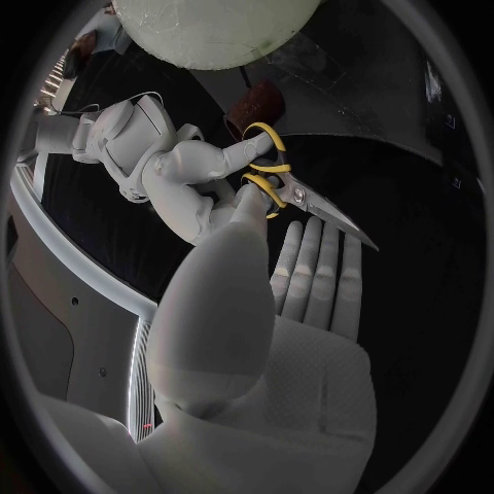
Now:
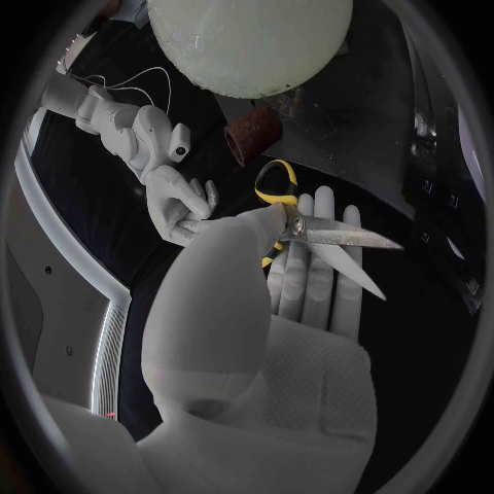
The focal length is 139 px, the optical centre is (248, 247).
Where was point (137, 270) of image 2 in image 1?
[162, 282]
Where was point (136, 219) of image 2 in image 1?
[154, 234]
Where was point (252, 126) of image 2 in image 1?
[252, 105]
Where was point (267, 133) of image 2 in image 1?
[268, 109]
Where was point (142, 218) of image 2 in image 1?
[160, 232]
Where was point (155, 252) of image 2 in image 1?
[178, 262]
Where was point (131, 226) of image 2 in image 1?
[150, 242]
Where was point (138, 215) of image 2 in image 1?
[155, 230]
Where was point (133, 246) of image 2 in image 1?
[155, 260]
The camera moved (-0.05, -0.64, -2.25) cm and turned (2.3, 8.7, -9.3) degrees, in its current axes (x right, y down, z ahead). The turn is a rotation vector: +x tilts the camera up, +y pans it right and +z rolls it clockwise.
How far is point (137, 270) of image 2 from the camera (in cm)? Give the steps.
Same point in image 1: (162, 282)
Lens distortion: too large to triangulate
Estimated depth ≈ 120.8 cm
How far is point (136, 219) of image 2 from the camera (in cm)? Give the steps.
Same point in image 1: (154, 234)
Lens distortion: too large to triangulate
Estimated depth ≈ 99.5 cm
